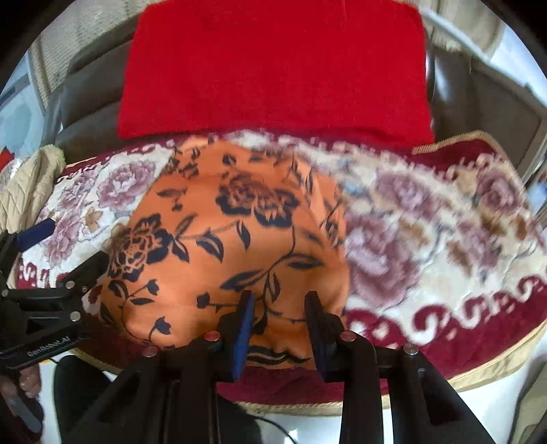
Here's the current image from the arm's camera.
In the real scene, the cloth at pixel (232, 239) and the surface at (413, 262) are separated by 218 millimeters, point to point.
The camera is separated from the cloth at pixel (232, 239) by 160 millimeters.
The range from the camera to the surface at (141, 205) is 190 millimeters.
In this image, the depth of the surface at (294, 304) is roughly 146 millimeters.
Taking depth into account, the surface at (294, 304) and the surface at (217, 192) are 119 millimeters apart.
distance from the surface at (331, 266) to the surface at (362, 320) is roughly 85 millimeters
